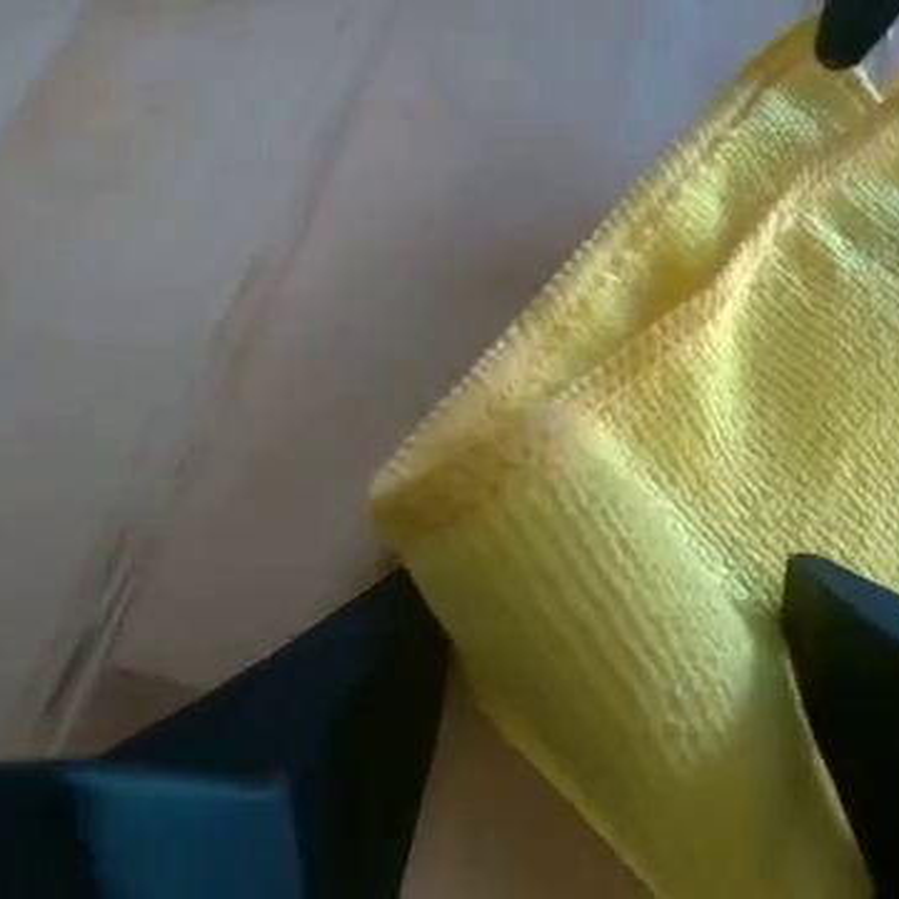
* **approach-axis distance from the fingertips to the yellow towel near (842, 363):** 3.4 cm
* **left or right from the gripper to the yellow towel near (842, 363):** right
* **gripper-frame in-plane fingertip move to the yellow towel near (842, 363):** right by 3.8 cm and up by 2.3 cm
